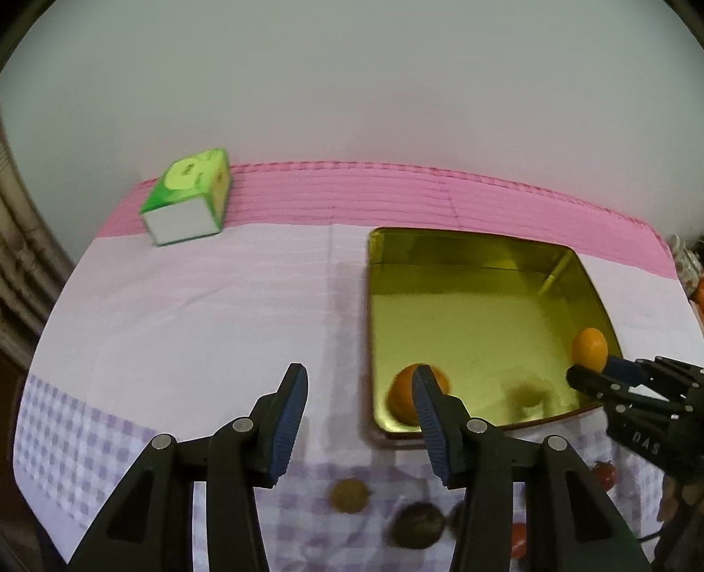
A straight line from the surface at 365,515 to the surface at 146,141 would be 60.1 cm long.
From the viewpoint of this photo, the surface at 452,326 is 23.6 cm away.
Depth comparison of the surface at 237,102 and the surface at 365,515: the farther is the surface at 237,102.
As far as I can tell, the surface at 389,483 is 15.5 cm from the camera.
